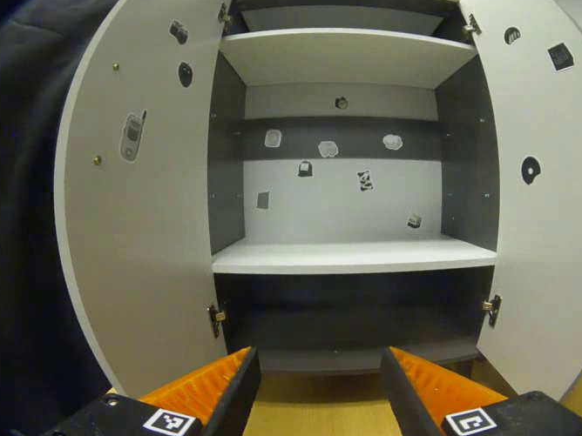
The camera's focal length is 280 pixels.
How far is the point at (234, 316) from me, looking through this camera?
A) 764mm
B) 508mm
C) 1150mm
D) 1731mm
B) 508mm

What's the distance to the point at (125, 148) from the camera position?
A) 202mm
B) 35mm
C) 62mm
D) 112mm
A) 202mm

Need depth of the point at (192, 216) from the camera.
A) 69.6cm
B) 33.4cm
B) 33.4cm

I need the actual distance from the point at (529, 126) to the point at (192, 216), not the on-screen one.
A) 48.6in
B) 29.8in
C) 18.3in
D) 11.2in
C) 18.3in

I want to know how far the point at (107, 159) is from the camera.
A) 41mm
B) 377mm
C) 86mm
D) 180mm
D) 180mm

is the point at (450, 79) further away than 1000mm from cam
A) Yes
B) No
B) No

